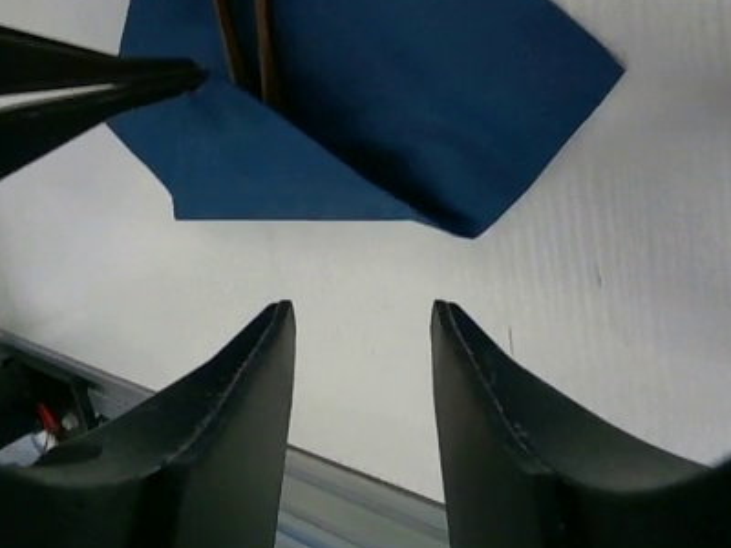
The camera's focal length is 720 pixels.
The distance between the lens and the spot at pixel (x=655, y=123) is 20.5 cm.
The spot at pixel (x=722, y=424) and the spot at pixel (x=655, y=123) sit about 10.7 cm from each other.
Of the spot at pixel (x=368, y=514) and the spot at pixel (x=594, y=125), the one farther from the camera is the spot at pixel (x=368, y=514).
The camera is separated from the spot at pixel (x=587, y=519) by 4.6 cm.
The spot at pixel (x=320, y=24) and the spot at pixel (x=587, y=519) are 24.2 cm apart.
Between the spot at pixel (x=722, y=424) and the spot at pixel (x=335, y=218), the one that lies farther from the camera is the spot at pixel (x=335, y=218).
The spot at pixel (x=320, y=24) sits 26.0 cm from the camera.
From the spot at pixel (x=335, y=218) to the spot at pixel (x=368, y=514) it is 17.0 cm.
